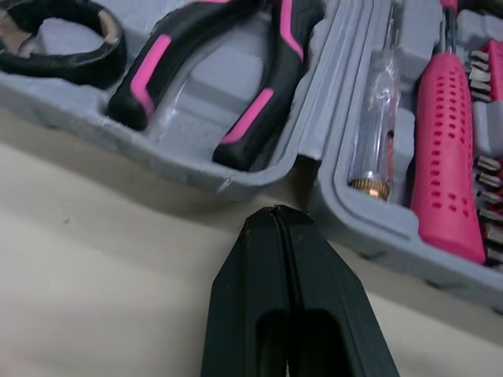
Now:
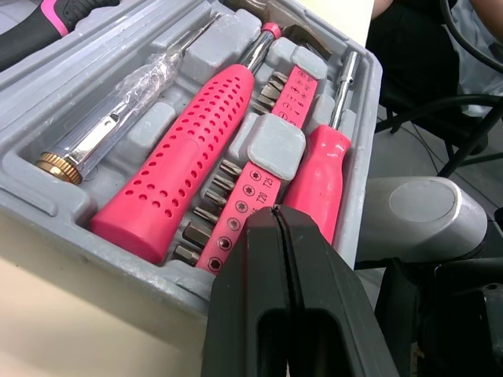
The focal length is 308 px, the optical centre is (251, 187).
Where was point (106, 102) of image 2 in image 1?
[369, 118]
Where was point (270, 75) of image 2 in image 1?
[467, 55]
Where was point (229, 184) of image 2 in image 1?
[497, 181]
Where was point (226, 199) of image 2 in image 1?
[500, 197]
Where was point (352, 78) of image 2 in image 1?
out of view
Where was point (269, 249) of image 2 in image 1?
on the gripper
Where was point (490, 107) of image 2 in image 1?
out of view
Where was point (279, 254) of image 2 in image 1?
on the gripper
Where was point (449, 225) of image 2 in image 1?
out of view
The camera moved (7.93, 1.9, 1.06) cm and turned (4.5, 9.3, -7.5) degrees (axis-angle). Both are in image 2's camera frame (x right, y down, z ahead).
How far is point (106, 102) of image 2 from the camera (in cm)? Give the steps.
Match in image 1: (369, 118)
Lens distortion: small
With the camera's turn undone = (369, 118) rotated by (-4.5, -9.3, 7.5) degrees = (319, 157)
Parallax in x = 319 - 106 = 213 px
Pixels from centre = 319 - 251 = 68 px
Depth = (focal length * move right - pixels from centre * move ahead) / parallax = (308 * 7.93 - 68 * 1.06) / 213 = (2442.44 - 72.08) / 213 = 2370.36 / 213 = 11.1 cm
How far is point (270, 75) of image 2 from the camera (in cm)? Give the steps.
Match in image 1: (467, 55)
Lens distortion: small
With the camera's turn undone = (467, 55) rotated by (-4.5, -9.3, 7.5) degrees = (407, 116)
Parallax in x = 407 - 270 = 137 px
Pixels from centre = 407 - 251 = 156 px
Depth = (focal length * move right - pixels from centre * move ahead) / parallax = (308 * 7.93 - 156 * 1.06) / 137 = (2442.44 - 165.36) / 137 = 2277.08 / 137 = 16.6 cm
